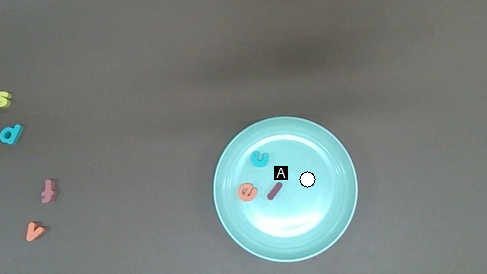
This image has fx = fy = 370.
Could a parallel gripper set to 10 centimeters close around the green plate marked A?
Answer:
no
